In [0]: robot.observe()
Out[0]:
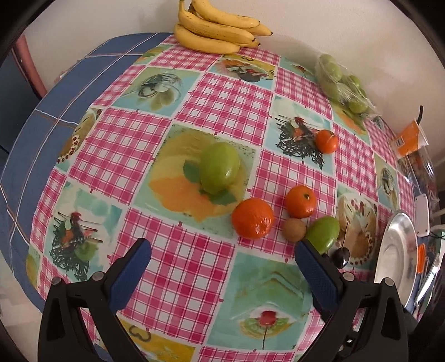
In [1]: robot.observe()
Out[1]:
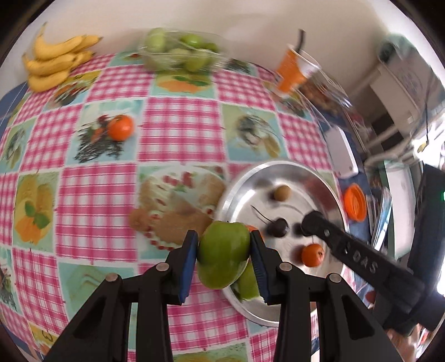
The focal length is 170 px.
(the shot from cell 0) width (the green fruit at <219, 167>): 39 millimeters
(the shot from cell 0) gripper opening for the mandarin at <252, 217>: 40 millimeters
